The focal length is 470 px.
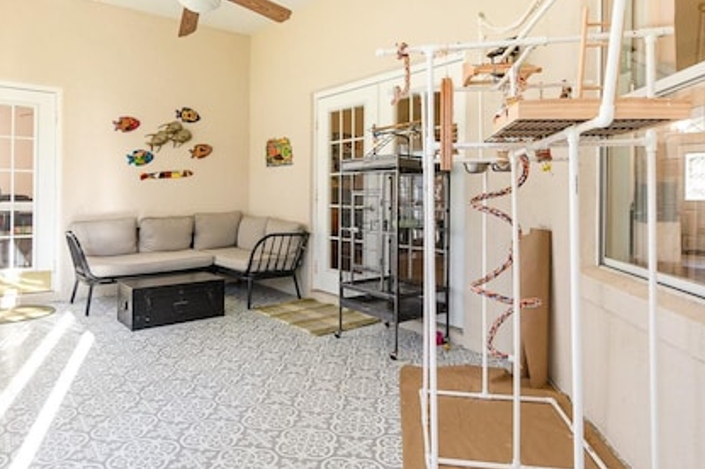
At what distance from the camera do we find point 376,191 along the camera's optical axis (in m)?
4.26

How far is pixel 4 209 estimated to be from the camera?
4442 mm

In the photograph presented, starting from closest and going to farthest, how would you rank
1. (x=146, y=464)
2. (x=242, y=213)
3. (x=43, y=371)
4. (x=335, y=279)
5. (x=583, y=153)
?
(x=146, y=464), (x=583, y=153), (x=43, y=371), (x=335, y=279), (x=242, y=213)

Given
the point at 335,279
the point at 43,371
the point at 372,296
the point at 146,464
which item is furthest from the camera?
the point at 335,279

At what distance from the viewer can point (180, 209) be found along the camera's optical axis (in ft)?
18.1

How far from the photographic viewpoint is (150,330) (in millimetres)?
3844

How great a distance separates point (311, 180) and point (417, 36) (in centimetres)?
187

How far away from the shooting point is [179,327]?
13.0 ft

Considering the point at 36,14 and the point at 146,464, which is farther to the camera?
the point at 36,14

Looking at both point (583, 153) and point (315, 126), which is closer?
point (583, 153)

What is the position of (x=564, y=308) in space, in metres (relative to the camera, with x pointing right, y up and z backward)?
(1.15, -0.39, -2.71)

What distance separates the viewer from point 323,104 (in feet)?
15.9

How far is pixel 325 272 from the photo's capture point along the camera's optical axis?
193 inches

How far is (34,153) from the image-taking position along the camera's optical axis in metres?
4.57

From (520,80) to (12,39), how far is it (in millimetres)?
4833

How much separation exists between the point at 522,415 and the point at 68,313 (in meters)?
3.93

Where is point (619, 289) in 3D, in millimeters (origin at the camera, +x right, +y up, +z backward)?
(1082, -215, -2034)

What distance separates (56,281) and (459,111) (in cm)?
427

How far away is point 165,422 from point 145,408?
219 millimetres

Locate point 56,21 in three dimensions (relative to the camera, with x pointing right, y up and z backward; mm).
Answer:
(-3043, 2192, -4461)

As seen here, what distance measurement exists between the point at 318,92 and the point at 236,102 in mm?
1486

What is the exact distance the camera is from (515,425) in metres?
1.98

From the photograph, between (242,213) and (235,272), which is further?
(242,213)
